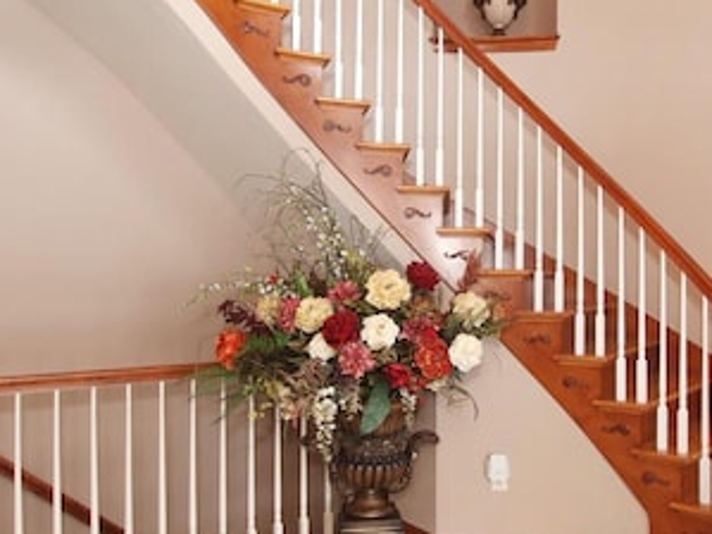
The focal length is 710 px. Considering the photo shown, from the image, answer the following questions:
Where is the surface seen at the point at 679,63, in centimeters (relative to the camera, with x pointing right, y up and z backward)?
(174, 110, -357)

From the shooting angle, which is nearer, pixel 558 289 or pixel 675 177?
pixel 558 289

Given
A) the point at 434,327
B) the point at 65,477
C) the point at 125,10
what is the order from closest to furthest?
the point at 434,327, the point at 125,10, the point at 65,477

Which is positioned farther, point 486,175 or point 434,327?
point 486,175

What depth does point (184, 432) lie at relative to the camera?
3.96 meters

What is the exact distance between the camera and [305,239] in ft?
12.5

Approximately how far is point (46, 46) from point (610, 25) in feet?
9.58

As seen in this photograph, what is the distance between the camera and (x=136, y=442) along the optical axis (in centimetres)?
388

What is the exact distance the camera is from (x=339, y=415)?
9.11ft

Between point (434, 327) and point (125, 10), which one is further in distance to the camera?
point (125, 10)

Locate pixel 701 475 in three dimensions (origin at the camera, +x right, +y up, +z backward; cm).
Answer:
(131, -79, -252)

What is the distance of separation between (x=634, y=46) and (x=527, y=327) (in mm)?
1879

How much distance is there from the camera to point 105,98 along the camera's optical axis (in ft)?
12.5

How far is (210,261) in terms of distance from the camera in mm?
4082

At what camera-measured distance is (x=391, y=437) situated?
283cm

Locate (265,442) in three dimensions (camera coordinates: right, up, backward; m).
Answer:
(-0.47, -0.96, -4.07)

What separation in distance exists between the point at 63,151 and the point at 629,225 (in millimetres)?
2842

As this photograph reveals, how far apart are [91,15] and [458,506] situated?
271 cm

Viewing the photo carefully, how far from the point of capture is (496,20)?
170 inches

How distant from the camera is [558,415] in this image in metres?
2.89

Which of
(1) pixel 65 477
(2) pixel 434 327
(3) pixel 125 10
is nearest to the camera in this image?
(2) pixel 434 327

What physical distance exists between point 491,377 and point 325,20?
2.01m

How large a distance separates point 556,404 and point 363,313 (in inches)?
36.4
